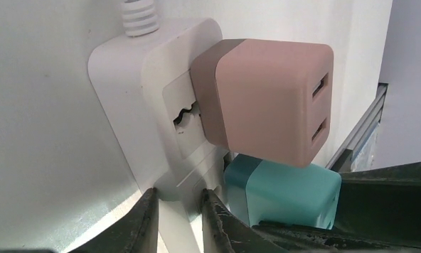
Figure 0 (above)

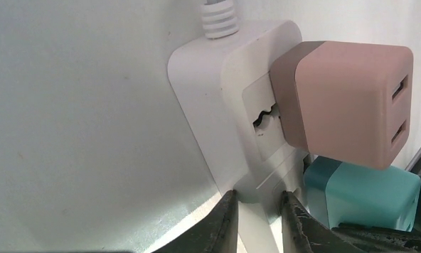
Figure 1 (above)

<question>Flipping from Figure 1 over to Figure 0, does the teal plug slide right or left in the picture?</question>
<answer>left</answer>
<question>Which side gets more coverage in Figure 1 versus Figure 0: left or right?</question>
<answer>left</answer>
